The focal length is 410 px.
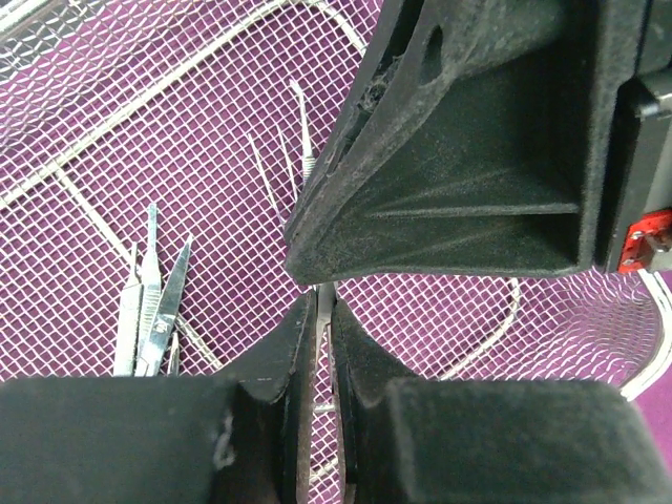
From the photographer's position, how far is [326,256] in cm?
11.3

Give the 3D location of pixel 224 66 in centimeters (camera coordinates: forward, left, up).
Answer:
(19.8, 5.0, 9.1)

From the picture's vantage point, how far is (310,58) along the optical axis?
0.654 feet

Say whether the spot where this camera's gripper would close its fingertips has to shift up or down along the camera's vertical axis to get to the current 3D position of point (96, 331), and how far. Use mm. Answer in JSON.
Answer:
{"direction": "down", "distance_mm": 20}

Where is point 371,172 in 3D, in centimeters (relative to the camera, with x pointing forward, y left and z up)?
(8.7, -0.9, 1.7)

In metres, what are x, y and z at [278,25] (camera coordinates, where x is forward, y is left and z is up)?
(0.199, 0.024, 0.111)

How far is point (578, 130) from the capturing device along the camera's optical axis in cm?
7.3

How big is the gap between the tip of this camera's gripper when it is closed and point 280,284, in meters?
0.065

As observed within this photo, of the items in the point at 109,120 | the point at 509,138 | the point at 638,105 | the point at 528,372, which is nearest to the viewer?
the point at 638,105

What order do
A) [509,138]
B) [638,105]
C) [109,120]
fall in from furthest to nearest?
[109,120] → [509,138] → [638,105]

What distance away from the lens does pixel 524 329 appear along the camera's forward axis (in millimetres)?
228

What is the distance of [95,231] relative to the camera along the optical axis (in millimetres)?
200

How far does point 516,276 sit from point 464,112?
0.045 metres

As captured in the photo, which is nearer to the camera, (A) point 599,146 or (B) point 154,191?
(A) point 599,146

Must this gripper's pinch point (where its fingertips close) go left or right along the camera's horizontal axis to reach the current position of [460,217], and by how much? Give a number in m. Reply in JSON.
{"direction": "right", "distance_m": 0.036}

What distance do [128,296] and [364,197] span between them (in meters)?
0.149

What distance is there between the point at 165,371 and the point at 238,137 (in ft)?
0.404

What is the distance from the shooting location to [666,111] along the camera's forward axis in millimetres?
62

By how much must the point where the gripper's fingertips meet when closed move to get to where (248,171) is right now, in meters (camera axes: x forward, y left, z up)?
(0.052, 0.037, 0.059)

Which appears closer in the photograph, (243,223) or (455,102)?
(455,102)

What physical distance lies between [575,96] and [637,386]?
0.152 meters

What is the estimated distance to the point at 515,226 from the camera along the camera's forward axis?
0.105 meters

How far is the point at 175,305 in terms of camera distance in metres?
0.201

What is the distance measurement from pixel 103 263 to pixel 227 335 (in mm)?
70

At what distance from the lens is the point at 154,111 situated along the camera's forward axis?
7.75 inches

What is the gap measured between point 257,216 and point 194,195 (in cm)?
3.2
